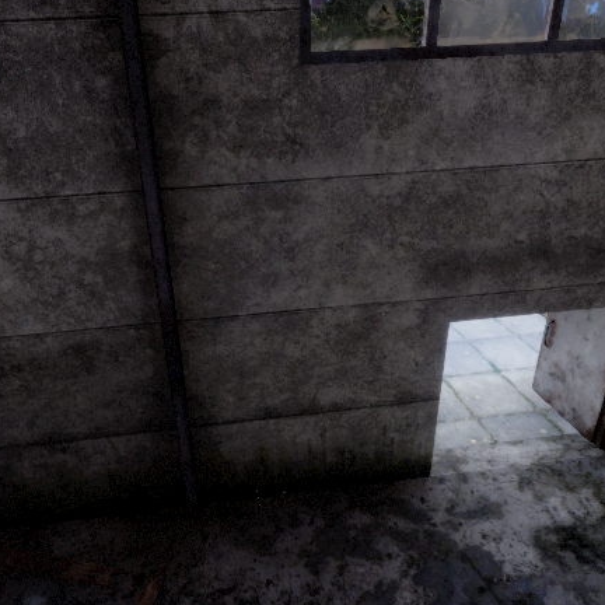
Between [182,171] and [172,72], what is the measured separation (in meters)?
0.81

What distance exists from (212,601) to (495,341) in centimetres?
675

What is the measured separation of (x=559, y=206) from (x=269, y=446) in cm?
397

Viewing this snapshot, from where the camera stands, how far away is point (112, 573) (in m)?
4.72

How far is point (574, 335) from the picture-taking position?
663cm

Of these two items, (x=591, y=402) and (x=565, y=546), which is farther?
(x=591, y=402)

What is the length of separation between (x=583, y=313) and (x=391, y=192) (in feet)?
12.4

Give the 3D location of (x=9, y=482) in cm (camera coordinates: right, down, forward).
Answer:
(-327, 199, 486)

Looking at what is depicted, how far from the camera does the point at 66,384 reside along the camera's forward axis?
14.6 ft

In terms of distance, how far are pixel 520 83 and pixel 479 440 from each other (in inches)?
187

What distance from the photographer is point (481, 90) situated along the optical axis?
399cm

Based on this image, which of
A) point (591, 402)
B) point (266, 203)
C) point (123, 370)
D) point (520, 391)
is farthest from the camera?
point (520, 391)

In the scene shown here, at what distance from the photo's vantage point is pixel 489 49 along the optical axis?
3909 millimetres

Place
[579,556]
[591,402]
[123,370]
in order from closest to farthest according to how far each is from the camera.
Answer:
[123,370], [579,556], [591,402]

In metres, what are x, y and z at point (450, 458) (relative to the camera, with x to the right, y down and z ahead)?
(1.89, 2.01, 6.36)

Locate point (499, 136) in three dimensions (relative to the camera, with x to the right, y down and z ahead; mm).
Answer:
(1788, -1545, 4220)

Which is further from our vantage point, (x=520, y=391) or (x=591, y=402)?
(x=520, y=391)

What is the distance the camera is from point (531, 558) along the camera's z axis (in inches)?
204

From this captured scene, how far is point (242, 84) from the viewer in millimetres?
3545

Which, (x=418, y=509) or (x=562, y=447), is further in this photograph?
(x=562, y=447)

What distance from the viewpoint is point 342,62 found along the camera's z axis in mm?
3693

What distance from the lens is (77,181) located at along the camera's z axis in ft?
11.8

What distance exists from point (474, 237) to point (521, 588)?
11.3 feet
